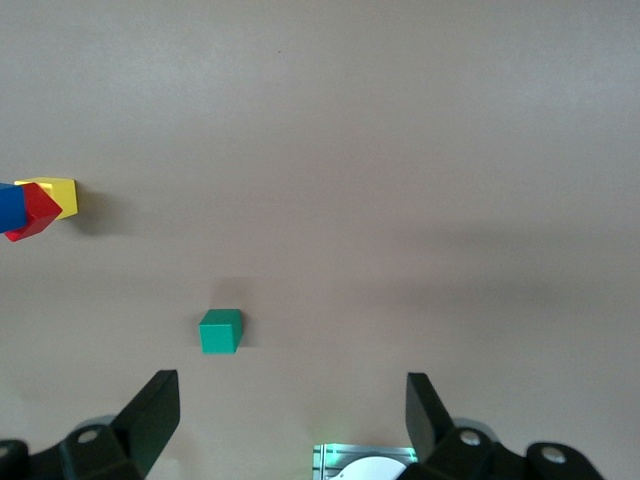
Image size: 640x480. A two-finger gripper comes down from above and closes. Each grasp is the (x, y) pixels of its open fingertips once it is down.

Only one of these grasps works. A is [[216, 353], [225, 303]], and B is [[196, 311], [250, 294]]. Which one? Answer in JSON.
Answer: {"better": "A", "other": "slips"}

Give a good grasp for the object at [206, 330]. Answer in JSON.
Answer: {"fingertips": [[204, 307], [242, 348]]}

